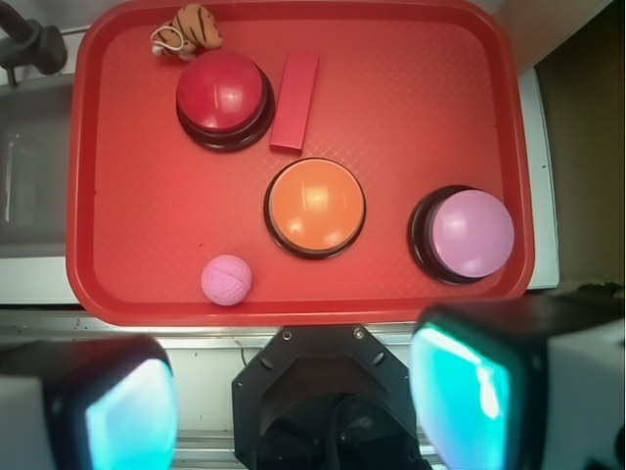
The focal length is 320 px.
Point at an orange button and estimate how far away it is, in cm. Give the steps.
Position in the image: (315, 206)
Edges: (270, 230), (359, 185)
Span in the image = sqrt((359 - 270)^2 + (230 - 185)^2) = 100 px
Real span: about 8.0 cm
Distance from the camera = focal length * real span / span in the image = 320 * 8.0 / 100 = 25.6 cm
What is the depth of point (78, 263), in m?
0.27
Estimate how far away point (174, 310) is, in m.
0.27
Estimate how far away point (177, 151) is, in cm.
28.6
